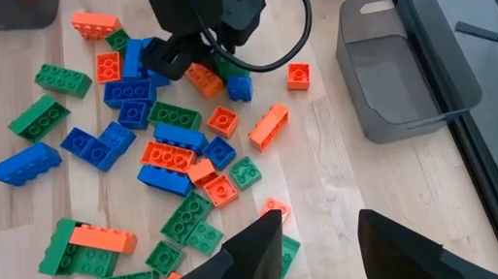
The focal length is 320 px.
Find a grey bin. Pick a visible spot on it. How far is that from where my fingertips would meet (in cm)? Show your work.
Where the fingertips would meet: pixel (323, 221), depth ≈ 10.9 cm
Grey bin: pixel (411, 80), depth ≈ 48.7 cm
Forward = object depth - fingertip depth = 48.7 - 10.9 = 37.8 cm
Right of the fingertips ≈ 17.3 cm
Down from the fingertips ≈ -15.4 cm
Total distance = √(forward² + right² + down²) = √(37.8² + 17.3² + (-15.4)²) = 44.3 cm
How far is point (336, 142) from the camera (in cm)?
44.9
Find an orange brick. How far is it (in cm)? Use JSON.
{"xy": [104, 238], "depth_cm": 36.8}
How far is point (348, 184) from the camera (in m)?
0.431
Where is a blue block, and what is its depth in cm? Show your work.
Pixel: (17, 170)
Edges: (19, 152), (33, 178)
Size in the image = √((33 - 19)² + (178 - 152)²) = 30 px
Actual size ≈ 3.8 cm
Distance = focal length · actual size / size in the image = 320 · 3.8 / 30 = 40.5 cm
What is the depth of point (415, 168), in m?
0.442
